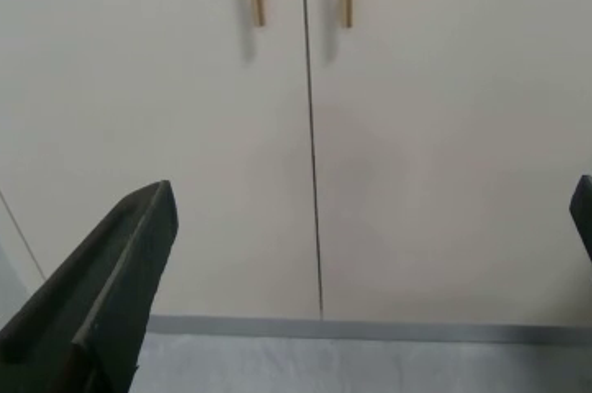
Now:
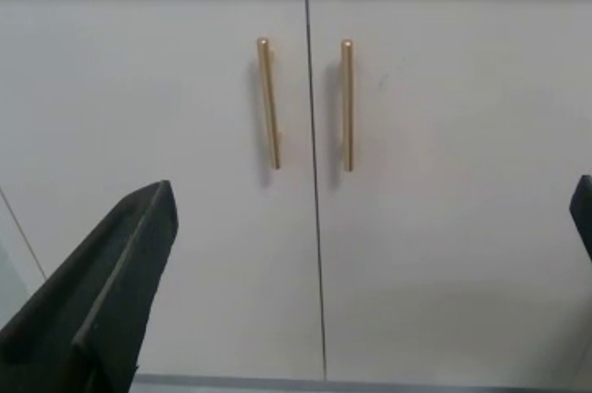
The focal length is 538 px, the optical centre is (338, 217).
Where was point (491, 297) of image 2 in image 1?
[511, 210]
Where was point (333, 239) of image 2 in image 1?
[330, 135]
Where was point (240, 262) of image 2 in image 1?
[222, 167]
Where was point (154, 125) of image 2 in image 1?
out of view
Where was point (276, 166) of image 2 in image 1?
[260, 23]
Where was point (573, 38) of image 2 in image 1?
out of view
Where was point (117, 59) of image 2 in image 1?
out of view
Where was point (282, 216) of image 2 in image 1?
[270, 104]
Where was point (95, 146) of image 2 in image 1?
[47, 7]
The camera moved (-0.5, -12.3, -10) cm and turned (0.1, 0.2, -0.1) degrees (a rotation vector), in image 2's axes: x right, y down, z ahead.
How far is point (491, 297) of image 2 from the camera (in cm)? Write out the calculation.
Match in image 1: (511, 210)
Lens distortion: small
With the camera's turn undone = (511, 210) rotated by (-0.1, -0.2, 0.1) degrees = (509, 211)
Parallax in y = 211 - 297 = -86 px
Pixels from centre = 211 - 217 = -6 px
Depth = (focal length × move down - pixels from centre × move ahead) / parallax = (538 × (-12.3) - (-6) × (-10)) / (-86) = (-6617.4 - 60) / (-86) = -6677.4 / (-86) = 77.6 cm
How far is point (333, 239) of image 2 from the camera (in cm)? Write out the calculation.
Match in image 1: (330, 135)
Lens distortion: small
With the camera's turn undone = (330, 135) rotated by (-0.1, -0.2, 0.1) degrees = (328, 136)
Parallax in y = 136 - 239 = -103 px
Pixels from centre = 136 - 217 = -81 px
Depth = (focal length × move down - pixels from centre × move ahead) / parallax = (538 × (-12.3) - (-81) × (-10)) / (-103) = (-6617.4 - 810) / (-103) = -7427.4 / (-103) = 72.1 cm
